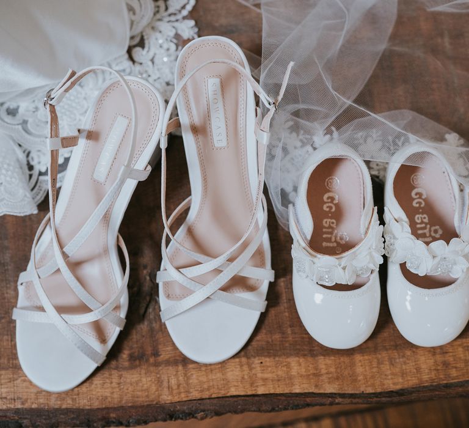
<question>Estimate the white strappy high heel sandal at (215, 205)'s real width, not how big it looks in the image. I need it in inches.</question>
<answer>2.9 inches</answer>
<question>Length of the white strappy high heel sandal at (215, 205)? I need it in inches.</question>
<answer>9.3 inches</answer>
<question>depth of the white strappy high heel sandal at (215, 205)
I need it in inches.</question>
<answer>19.7 inches</answer>
